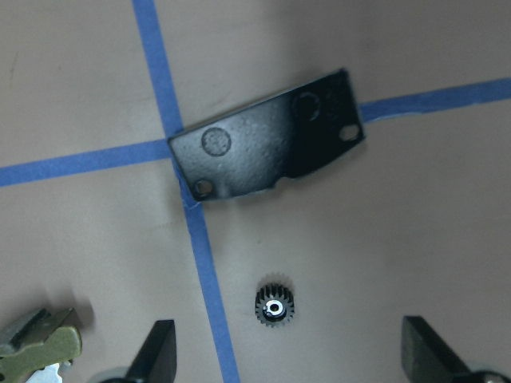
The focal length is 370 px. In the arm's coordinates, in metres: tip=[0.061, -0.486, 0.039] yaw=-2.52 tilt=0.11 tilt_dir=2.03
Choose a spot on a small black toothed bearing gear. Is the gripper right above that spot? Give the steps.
Small black toothed bearing gear: pixel (274, 298)
Where the gripper would land: (282, 276)
Offset right in the image ~ -0.004 m
Offset up in the image ~ -0.009 m
Image right, in the arm's axes = (cos(yaw), sin(yaw)) = (cos(-2.52), sin(-2.52)) = (-0.813, -0.582)
Image up, in the arm's axes = (-sin(yaw), cos(yaw)) = (0.582, -0.813)
Move = offset right * image right + offset up * image up = -0.004 * (-0.813, -0.582) + (-0.009) * (0.582, -0.813) = (-0.002, 0.010) m
Target = tip + move = (0.061, -0.486) + (-0.002, 0.010) = (0.059, -0.476) m
Distance to move = sqrt((-0.002)**2 + 0.010**2) = 0.010 m
Lined up (within 0.02 m)? 0.010 < 0.02, so yes
